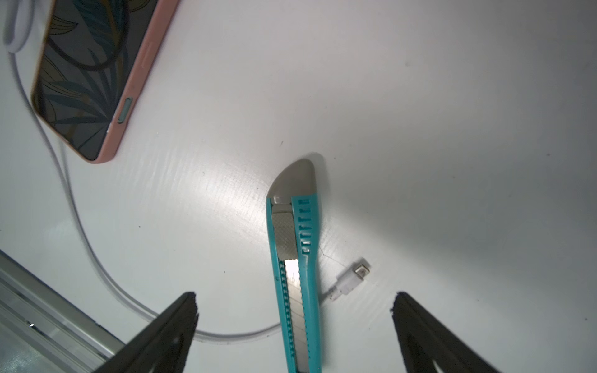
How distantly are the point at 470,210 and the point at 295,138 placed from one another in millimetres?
110

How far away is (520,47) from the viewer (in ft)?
0.333

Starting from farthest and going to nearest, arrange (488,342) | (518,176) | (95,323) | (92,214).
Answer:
(95,323), (92,214), (488,342), (518,176)

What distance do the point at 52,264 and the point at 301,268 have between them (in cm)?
25.7

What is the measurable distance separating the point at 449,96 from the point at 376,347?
16.0cm

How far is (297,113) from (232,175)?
60mm

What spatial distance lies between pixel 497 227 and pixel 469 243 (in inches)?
0.64

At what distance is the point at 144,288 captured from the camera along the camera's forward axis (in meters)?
0.188

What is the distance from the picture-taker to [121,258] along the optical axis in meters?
0.187

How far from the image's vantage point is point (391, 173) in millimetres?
126

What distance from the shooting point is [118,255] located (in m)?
0.187

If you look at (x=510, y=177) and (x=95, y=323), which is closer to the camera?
(x=510, y=177)

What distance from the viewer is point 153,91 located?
14.7 cm

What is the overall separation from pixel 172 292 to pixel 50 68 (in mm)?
182

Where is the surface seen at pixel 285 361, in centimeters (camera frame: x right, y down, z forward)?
(-0.6, 13.6, 17.1)

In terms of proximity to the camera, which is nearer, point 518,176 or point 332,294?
point 518,176

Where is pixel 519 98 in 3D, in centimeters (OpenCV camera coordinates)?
(11.4, -4.0, 10.6)

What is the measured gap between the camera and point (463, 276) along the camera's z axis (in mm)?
128

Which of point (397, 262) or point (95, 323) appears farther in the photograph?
point (95, 323)

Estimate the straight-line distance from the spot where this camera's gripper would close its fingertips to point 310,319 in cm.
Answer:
6.0

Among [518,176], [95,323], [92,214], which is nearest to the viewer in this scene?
[518,176]

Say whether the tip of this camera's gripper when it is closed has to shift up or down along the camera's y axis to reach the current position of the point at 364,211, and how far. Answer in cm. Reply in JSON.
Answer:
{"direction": "up", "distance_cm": 3.4}

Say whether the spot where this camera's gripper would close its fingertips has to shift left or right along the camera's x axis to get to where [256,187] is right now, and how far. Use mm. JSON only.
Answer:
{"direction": "left", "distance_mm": 27}

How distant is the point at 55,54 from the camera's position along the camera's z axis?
0.146 metres

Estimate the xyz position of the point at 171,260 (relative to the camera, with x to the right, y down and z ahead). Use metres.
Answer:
(-0.102, 0.060, 0.175)

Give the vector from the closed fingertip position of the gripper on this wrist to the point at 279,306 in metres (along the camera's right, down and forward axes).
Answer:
(-0.010, 0.029, 0.050)

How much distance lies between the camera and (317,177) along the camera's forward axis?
136 millimetres
